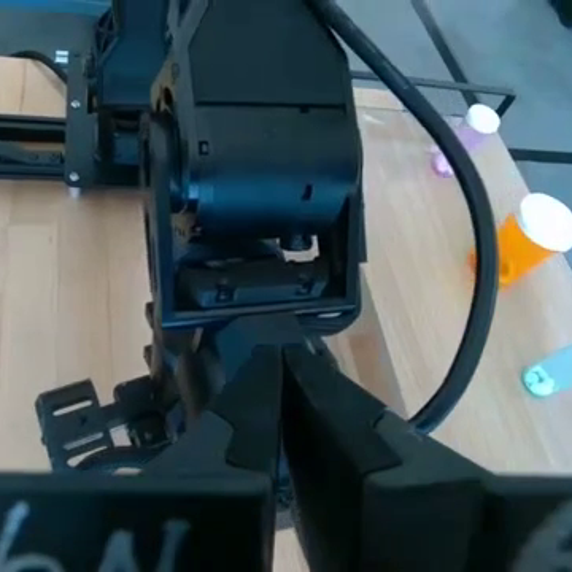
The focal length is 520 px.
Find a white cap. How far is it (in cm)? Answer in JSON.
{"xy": [548, 223], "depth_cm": 36.3}
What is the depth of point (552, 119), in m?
2.337
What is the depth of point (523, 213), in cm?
36.5
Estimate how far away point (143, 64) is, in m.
0.426
